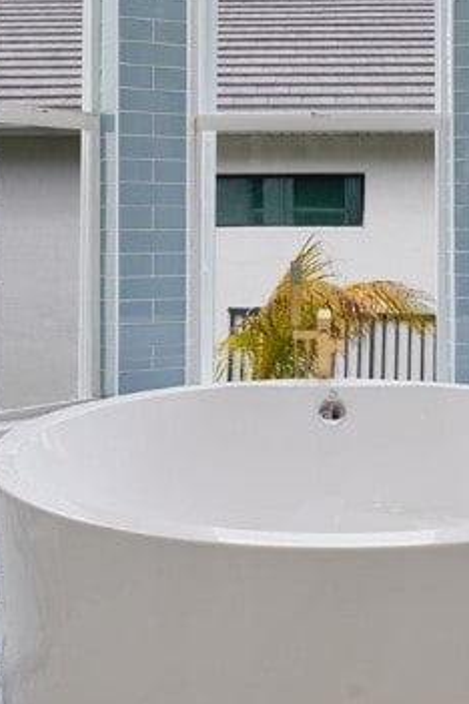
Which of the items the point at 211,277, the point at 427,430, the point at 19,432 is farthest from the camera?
the point at 211,277

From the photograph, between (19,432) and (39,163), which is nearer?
(19,432)

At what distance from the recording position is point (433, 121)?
321cm

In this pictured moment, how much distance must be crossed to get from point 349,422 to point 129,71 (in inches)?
53.8

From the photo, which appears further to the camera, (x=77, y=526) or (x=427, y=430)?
(x=427, y=430)

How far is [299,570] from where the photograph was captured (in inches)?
56.3

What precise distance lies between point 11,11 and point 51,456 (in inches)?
63.6

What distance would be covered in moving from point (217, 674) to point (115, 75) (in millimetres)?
2202

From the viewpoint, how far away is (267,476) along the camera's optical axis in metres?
2.90

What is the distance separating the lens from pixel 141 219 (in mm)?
3213

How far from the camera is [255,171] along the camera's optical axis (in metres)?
3.33

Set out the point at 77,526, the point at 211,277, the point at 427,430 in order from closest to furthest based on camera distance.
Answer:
the point at 77,526, the point at 427,430, the point at 211,277

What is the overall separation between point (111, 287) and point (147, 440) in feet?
2.41

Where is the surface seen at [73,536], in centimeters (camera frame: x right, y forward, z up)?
(-25, 159, -29)

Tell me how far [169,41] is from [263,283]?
0.90m

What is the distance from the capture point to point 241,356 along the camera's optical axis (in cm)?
339

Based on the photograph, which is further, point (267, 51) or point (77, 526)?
point (267, 51)

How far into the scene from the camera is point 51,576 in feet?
5.39

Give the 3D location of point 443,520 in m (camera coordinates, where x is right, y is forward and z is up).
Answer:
(0.62, 2.84, -0.49)

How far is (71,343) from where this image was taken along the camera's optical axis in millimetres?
3329

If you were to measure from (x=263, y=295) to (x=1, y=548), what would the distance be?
174 cm

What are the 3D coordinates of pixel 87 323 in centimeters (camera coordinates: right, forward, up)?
(-49, 331, 10)

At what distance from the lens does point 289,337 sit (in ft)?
10.8
